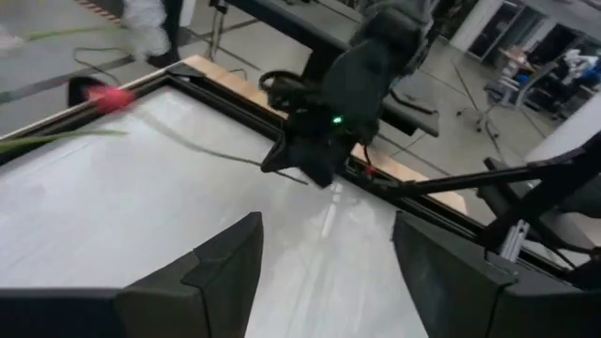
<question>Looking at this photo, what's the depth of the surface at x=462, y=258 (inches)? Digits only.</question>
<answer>2.8</answer>
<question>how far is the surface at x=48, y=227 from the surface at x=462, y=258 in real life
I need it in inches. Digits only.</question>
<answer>16.1</answer>
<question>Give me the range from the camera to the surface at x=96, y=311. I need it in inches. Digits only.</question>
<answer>1.4</answer>
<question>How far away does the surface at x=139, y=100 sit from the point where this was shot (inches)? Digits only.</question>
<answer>21.3</answer>
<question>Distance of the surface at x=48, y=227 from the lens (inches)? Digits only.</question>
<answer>12.9</answer>
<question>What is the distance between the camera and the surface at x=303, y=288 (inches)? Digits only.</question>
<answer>15.8</answer>
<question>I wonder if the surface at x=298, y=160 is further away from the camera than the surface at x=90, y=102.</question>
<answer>Nope</answer>
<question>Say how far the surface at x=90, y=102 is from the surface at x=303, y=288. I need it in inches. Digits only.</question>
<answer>17.1</answer>
